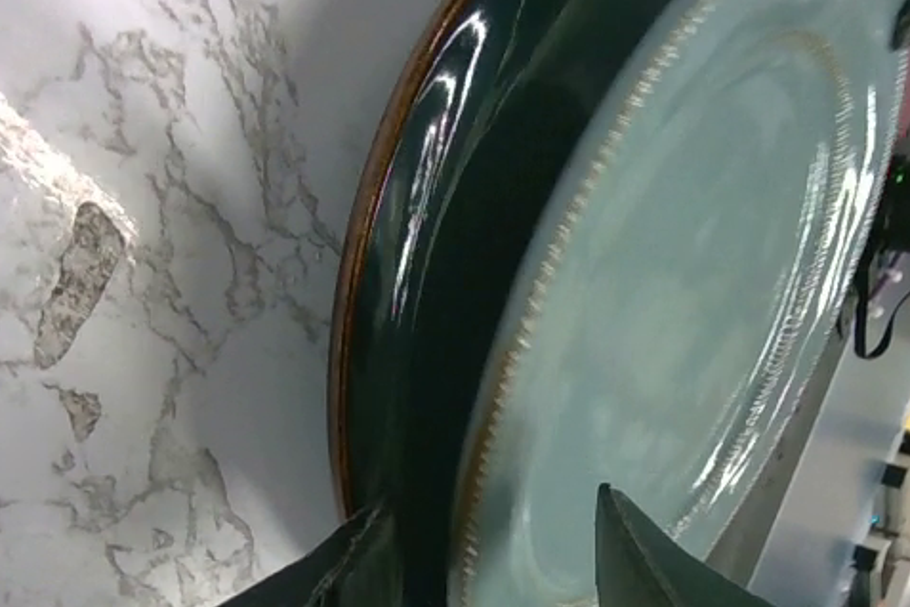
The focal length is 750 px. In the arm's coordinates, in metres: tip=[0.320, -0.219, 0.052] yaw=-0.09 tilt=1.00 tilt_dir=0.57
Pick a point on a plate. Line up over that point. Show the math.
Plate: pixel (674, 306)
Where the gripper would land: (496, 508)
Error right in the picture ≈ 0.089 m
Error up in the picture ≈ 0.025 m
Picture right, in the arm's axes = (cos(yaw), sin(yaw)) = (cos(-0.09), sin(-0.09)) = (0.996, -0.090)
Picture up, in the arm's axes = (-sin(yaw), cos(yaw)) = (0.090, 0.996)
Move = error right · picture right + error up · picture up = 0.089 · (0.996, -0.090) + 0.025 · (0.090, 0.996) = (0.091, 0.017) m
Goal = tip + move = (0.320, -0.219) + (0.091, 0.017) = (0.411, -0.202) m
Distance to move = √(0.091² + 0.017²) = 0.093 m
Lined up before the move (within 0.02 m)? 0.093 ≥ 0.02, so no
